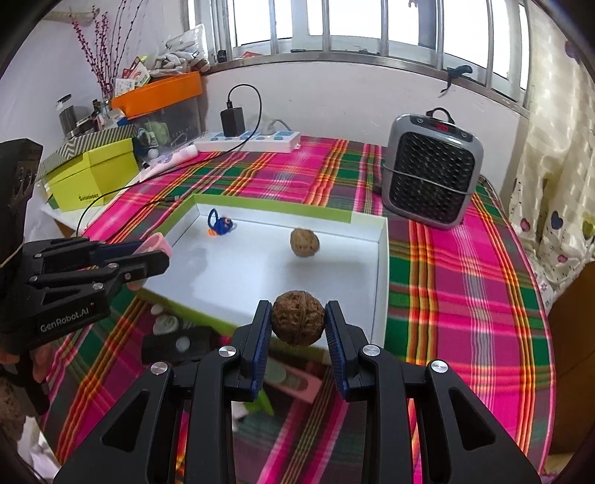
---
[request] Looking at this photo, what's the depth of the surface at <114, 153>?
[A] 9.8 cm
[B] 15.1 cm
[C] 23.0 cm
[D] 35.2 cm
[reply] D
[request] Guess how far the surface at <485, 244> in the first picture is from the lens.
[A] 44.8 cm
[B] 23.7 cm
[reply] B
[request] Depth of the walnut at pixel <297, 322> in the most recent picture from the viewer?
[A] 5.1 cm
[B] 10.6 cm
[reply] B
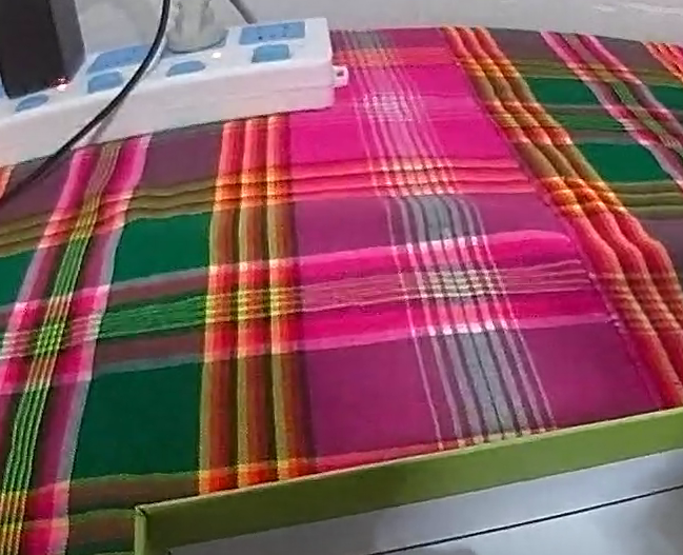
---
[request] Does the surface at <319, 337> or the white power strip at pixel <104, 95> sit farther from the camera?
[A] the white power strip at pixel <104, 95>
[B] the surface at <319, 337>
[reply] A
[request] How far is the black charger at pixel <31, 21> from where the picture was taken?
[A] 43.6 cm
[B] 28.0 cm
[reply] B
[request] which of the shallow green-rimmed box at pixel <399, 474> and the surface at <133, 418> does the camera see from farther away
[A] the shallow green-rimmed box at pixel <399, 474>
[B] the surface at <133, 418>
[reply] B
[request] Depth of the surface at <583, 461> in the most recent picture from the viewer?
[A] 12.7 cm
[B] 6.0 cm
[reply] A
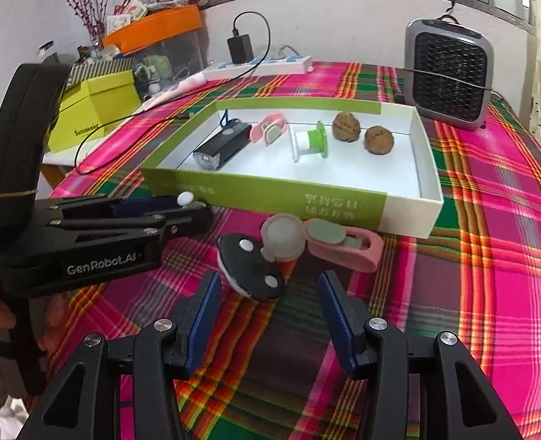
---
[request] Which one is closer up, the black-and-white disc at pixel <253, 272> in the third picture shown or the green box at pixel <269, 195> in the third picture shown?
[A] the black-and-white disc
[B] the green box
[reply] A
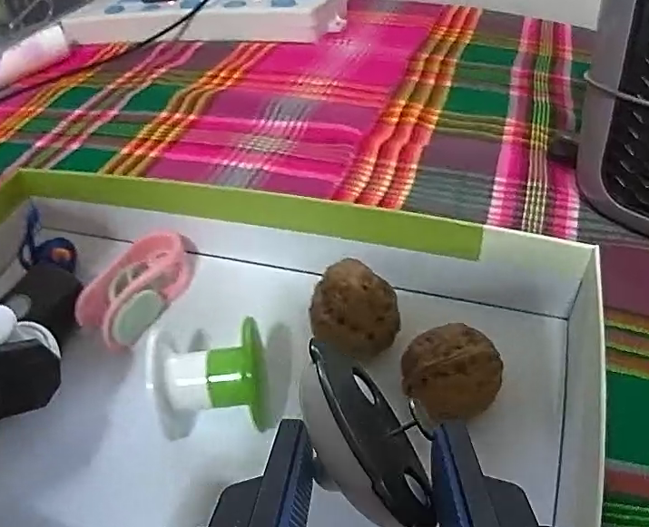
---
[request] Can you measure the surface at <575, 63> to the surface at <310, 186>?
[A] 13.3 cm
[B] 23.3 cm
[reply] B
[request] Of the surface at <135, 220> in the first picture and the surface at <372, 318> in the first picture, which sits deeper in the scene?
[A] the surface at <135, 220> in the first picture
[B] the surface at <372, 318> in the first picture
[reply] A
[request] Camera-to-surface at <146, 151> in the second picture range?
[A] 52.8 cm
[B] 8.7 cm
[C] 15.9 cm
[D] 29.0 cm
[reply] D
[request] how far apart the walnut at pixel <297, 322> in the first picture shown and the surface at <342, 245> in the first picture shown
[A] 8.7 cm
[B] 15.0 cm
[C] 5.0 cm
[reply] B
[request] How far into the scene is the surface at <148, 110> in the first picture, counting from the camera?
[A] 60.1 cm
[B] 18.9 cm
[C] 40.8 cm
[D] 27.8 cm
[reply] C
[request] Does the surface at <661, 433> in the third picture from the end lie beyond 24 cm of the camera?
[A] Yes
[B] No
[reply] B
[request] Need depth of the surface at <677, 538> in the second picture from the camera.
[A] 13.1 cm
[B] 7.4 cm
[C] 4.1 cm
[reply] A
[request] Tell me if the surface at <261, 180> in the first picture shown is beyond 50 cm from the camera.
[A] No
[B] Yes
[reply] A
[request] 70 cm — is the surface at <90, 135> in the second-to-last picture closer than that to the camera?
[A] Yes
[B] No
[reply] A
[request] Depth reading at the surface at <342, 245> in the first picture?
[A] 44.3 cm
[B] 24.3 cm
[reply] B
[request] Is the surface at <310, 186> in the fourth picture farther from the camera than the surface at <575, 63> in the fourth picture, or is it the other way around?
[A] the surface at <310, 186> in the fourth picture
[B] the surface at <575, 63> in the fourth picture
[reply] B
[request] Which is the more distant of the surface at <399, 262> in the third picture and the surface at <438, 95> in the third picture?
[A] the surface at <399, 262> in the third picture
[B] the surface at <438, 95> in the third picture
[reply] B
